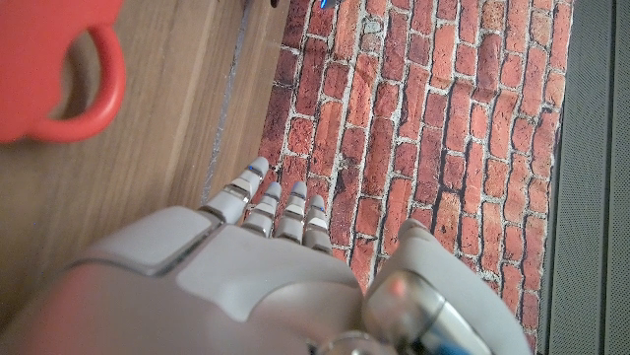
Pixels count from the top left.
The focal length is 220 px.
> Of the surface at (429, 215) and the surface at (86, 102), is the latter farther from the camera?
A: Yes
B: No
B
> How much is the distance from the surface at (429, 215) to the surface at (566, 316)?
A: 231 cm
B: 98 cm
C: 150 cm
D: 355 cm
B
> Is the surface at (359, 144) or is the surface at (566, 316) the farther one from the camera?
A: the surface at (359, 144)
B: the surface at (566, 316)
B
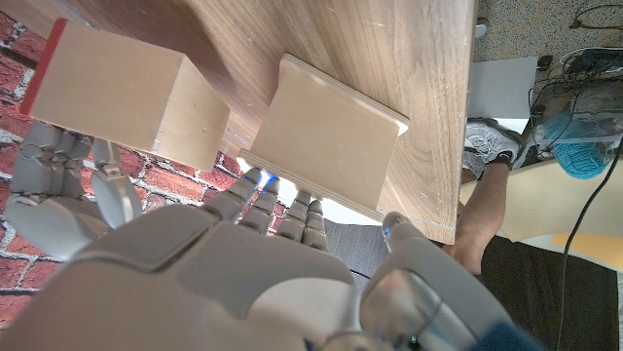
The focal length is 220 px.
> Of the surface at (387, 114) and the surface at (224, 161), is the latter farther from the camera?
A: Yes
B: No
A
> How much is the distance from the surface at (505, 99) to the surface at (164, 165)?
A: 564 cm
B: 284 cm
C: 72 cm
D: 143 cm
D
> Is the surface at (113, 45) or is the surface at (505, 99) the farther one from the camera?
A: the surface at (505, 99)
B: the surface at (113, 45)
A
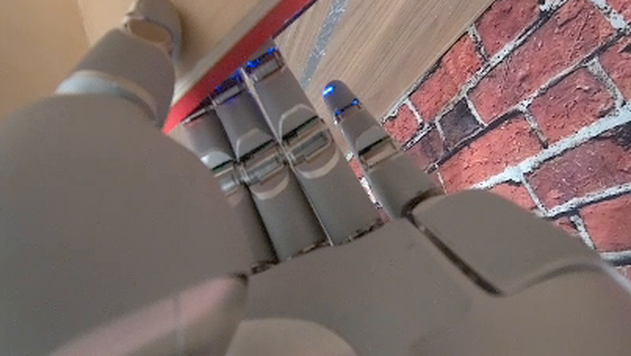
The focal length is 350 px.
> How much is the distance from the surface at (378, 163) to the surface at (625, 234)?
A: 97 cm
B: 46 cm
B
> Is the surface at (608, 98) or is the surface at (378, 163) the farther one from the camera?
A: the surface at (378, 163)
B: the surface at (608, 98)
B
